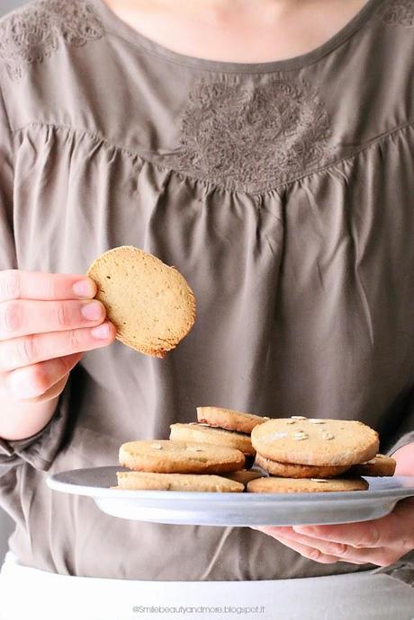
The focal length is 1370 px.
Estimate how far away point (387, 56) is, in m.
1.076
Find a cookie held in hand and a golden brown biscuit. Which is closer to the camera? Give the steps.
Cookie held in hand: pixel (143, 299), depth ≈ 86.6 cm
Golden brown biscuit: pixel (176, 482), depth ≈ 75.6 cm
Compare the depths: 75.6 < 86.6
Closer: golden brown biscuit
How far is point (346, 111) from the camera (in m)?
1.050
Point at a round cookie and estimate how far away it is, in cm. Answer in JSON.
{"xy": [315, 441], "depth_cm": 80.3}
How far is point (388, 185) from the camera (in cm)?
103.8
